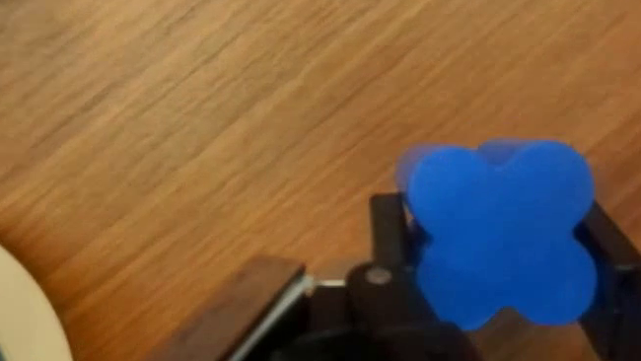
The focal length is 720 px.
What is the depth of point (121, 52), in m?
0.21
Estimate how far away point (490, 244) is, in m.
0.15
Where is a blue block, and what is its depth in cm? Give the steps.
Location: (503, 238)
Edge pixels: (495, 140), (509, 308)
Span in the image = √((509 − 495)² + (308 − 140)²) = 169 px
Real span ≈ 3.6 cm
Distance from the camera = focal length × real span / span in the image = 720 × 3.6 / 169 = 15.3 cm
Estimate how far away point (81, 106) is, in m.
0.22
